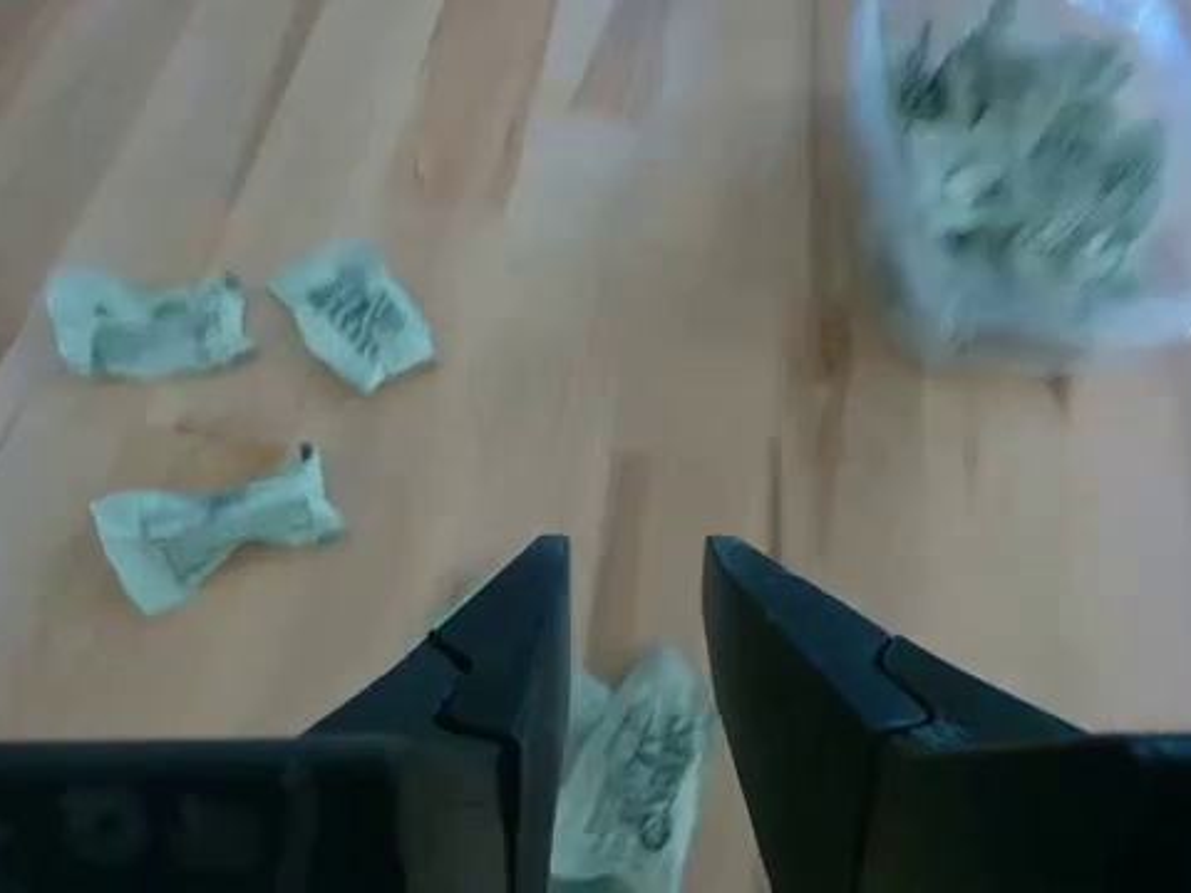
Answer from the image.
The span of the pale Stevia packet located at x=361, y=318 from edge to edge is 3.2 cm.
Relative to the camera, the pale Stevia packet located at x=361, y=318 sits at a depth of 23.3 cm.
